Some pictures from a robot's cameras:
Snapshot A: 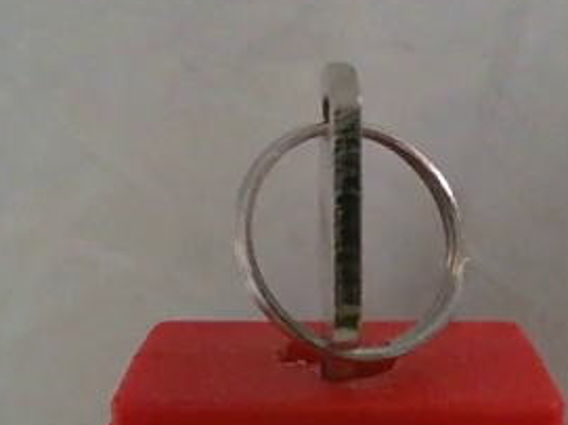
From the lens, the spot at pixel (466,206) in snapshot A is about ten centimetres away.
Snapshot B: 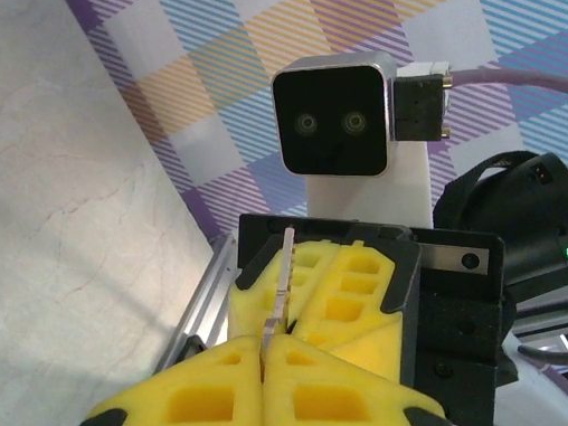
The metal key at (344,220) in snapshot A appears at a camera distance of six centimetres.
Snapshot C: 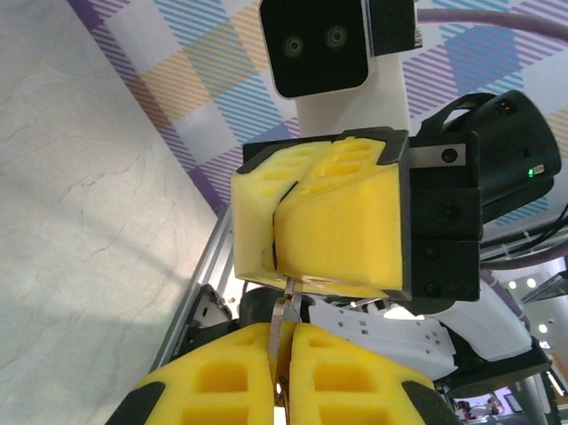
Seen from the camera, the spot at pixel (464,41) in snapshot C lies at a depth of fifty centimetres.
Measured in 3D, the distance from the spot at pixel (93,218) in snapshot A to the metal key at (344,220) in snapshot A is six centimetres.
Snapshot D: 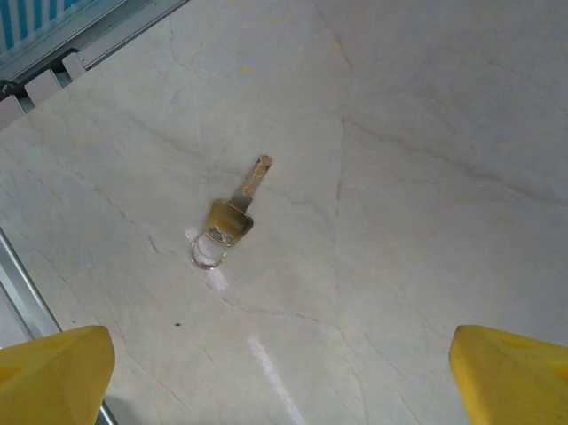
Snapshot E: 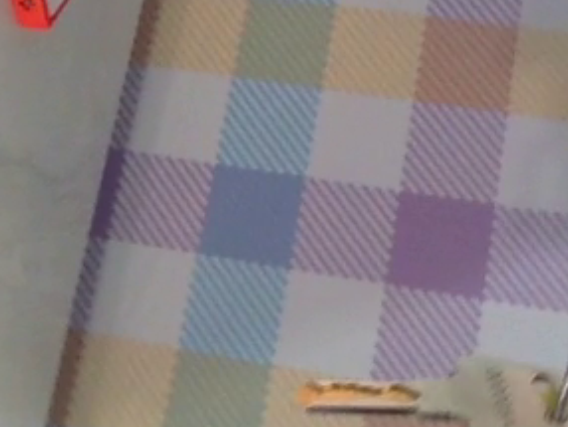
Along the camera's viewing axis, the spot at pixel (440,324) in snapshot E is sixty-nine centimetres out.
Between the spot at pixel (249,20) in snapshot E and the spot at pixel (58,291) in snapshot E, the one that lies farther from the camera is the spot at pixel (249,20) in snapshot E.
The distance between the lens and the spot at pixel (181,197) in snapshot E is seventy-four centimetres.
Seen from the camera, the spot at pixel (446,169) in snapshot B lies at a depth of sixty-one centimetres.
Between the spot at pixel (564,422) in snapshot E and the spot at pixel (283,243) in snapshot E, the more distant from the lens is the spot at pixel (283,243) in snapshot E.
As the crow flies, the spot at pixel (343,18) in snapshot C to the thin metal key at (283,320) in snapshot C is twelve centimetres.
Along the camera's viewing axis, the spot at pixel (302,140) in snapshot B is seventeen centimetres out.
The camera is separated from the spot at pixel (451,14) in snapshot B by fifty-two centimetres.
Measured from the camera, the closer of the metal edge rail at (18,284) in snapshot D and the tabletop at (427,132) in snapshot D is the tabletop.
